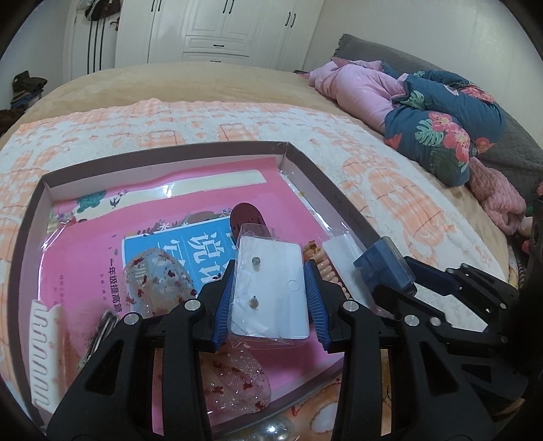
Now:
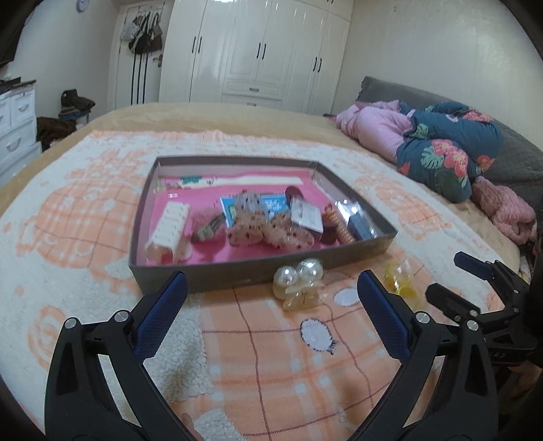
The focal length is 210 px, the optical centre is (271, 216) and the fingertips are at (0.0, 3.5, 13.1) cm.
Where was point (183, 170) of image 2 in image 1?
[82, 186]
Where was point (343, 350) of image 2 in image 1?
out of view
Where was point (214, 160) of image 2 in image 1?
[125, 162]
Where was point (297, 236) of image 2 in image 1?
[242, 375]
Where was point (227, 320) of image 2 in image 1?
out of view
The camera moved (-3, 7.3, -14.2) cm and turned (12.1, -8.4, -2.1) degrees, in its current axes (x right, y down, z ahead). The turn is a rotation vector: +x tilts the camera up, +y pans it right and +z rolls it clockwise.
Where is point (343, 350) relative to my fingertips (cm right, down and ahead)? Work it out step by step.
Same point in image 1: out of view, so can't triangulate
Depth by eye ≈ 13.7 cm
Right of the camera ≈ 5.9 cm
Down from the camera ≈ 10.9 cm
From the fingertips = (right, down, depth) - fingertips = (5.9, 10.9, 13.7) - (0.0, 3.5, 13.1) = (5.9, 7.4, 0.6) cm
Between the fingers? no
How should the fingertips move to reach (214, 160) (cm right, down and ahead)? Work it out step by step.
Same point in image 1: (125, 162)
Lens distortion: too large to triangulate
Depth by eye ≈ 33.4 cm
Right of the camera ≈ -9.5 cm
Down from the camera ≈ -9.3 cm
From the fingertips = (right, down, depth) - fingertips = (-9.5, -9.3, 33.4) - (0.0, 3.5, 13.1) = (-9.5, -12.8, 20.3) cm
Between the fingers? no
